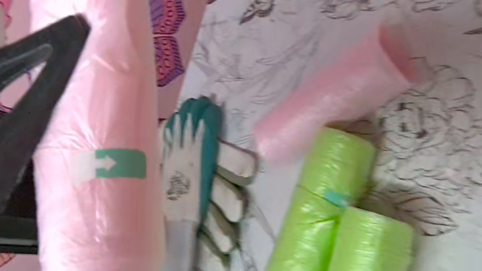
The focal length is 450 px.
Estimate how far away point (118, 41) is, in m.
0.169
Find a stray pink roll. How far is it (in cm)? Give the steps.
Position in the image: (334, 103)
Opposite edges: (254, 140), (406, 48)
Span in pixels = sqrt((406 - 254)**2 + (140 - 48)**2) = 178 px
Real span ~ 14.6 cm
Distance from the camera = focal length * real span / span in pixels = 450 * 14.6 / 178 = 36.9 cm
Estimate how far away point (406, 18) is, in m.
0.378
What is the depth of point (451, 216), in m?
0.303
